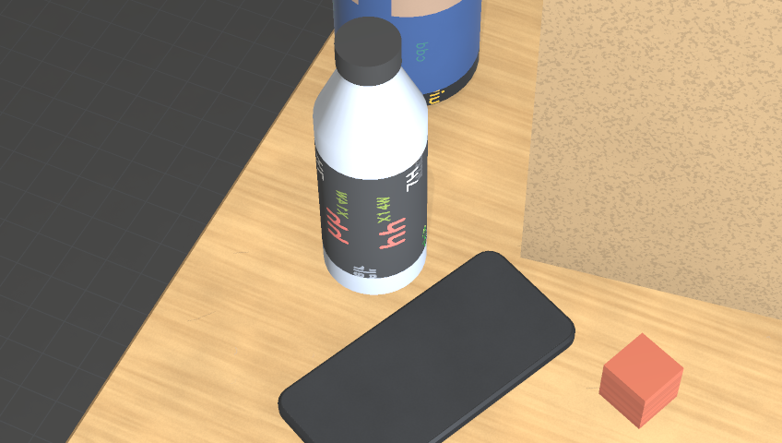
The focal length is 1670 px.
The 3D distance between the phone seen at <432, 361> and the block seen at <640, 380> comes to 10.3 centimetres.
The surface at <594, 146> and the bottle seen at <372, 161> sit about 10.4 centimetres from each other.
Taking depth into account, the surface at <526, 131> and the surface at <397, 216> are 14.0 centimetres apart.
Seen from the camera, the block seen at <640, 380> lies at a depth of 79.0 centimetres.
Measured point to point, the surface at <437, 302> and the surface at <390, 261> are 3.3 centimetres apart.
